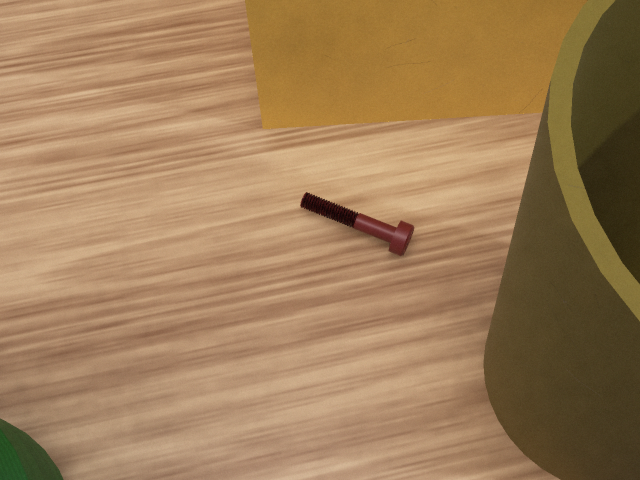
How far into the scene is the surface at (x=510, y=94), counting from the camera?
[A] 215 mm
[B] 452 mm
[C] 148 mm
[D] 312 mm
A
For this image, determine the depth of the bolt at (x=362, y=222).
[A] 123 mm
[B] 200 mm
B
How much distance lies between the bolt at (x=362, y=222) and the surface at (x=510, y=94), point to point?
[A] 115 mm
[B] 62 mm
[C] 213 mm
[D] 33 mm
B
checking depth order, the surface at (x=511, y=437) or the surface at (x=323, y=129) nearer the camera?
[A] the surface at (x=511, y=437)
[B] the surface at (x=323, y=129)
A
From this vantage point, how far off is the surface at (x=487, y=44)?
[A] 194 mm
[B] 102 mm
A
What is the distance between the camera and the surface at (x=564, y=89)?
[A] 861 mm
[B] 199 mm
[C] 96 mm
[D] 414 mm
C
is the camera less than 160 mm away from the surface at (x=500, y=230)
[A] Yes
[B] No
B
